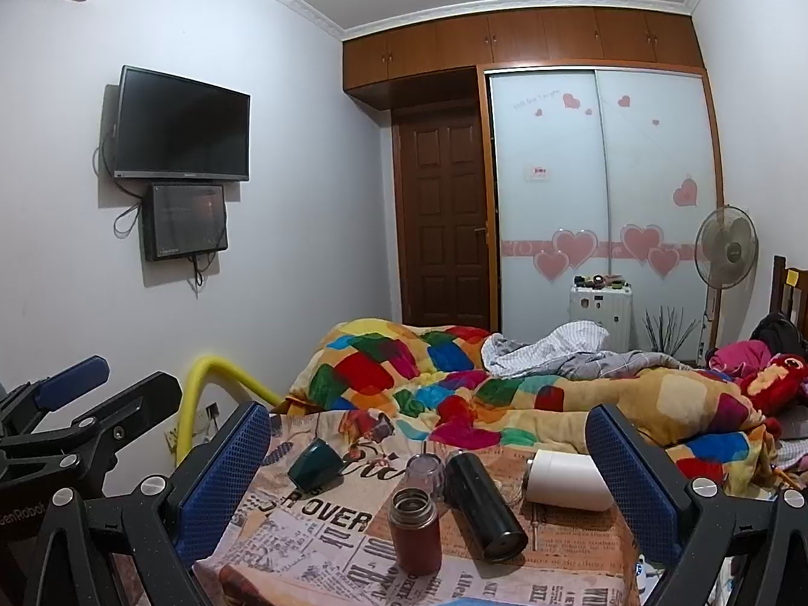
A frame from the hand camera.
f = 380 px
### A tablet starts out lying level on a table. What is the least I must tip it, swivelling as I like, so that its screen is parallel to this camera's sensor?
78 degrees

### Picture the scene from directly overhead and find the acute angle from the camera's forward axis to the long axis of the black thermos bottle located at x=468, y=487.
11 degrees

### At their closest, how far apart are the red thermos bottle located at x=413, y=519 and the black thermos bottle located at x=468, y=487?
48 millimeters

